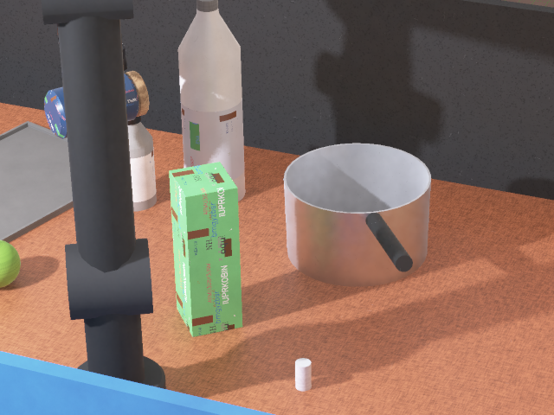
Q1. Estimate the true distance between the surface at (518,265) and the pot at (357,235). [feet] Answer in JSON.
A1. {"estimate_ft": 0.8}

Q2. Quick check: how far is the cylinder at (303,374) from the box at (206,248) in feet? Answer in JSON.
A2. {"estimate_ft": 0.7}

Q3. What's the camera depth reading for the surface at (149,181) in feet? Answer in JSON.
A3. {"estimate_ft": 8.4}

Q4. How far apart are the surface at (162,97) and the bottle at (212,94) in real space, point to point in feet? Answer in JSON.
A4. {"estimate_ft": 1.4}

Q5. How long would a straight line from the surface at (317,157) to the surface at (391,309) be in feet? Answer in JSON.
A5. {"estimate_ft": 0.9}

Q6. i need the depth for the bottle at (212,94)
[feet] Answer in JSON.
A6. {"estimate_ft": 8.2}

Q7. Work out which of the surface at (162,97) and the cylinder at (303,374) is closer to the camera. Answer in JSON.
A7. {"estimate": "cylinder at (303,374)"}

